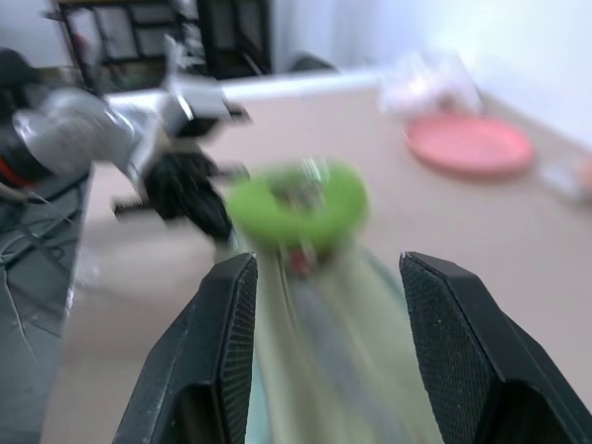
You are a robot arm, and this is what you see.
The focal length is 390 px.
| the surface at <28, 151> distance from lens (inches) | 12.4 |
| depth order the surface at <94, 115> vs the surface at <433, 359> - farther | surface at <94, 115> |
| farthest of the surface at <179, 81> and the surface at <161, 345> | surface at <179, 81> |
